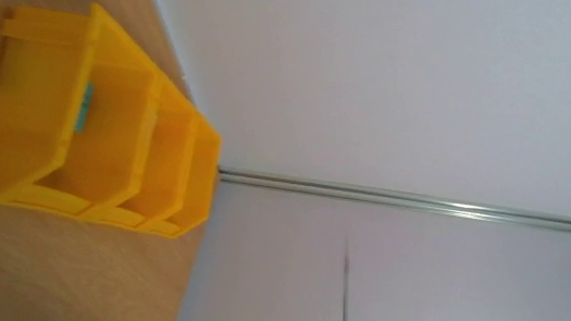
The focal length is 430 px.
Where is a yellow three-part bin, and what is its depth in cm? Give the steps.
Position in the image: (103, 144)
Edge pixels: (92, 221), (121, 28)
Size in the image = √((121 - 92)² + (221 - 28)²) = 195 px
Real size ≈ 19.9 cm
Depth = focal length · real size / size in the image = 430 · 19.9 / 195 = 43.9 cm
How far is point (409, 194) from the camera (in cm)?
97.6
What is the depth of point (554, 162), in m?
0.800
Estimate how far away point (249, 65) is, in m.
0.696
